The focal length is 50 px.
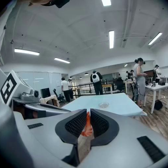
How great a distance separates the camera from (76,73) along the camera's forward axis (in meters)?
4.497

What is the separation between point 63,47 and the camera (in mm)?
2764

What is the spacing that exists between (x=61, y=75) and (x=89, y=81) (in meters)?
3.108

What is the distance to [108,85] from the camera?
8.766 feet

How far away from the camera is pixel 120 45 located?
2414 mm

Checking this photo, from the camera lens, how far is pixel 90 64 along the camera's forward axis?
12.488 ft

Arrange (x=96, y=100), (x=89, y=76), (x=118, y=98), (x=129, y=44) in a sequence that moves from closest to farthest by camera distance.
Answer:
1. (x=118, y=98)
2. (x=96, y=100)
3. (x=129, y=44)
4. (x=89, y=76)

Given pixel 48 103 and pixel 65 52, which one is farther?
pixel 65 52

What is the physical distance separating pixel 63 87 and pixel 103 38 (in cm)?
404.7

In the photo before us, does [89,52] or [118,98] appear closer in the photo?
[118,98]

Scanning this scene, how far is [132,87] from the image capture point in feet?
3.534

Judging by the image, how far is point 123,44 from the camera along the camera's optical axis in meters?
2.187

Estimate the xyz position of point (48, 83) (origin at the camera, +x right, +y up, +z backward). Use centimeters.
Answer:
(-243.1, 1.5, -311.3)

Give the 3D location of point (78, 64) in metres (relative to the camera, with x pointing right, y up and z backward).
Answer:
(-0.535, 1.721, -4.330)

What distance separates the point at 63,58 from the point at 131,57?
527.6 centimetres

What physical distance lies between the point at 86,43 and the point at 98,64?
65.92 inches

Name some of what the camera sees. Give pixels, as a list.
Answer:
- orange shrimp (88, 127)

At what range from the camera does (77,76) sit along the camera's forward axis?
600.6cm
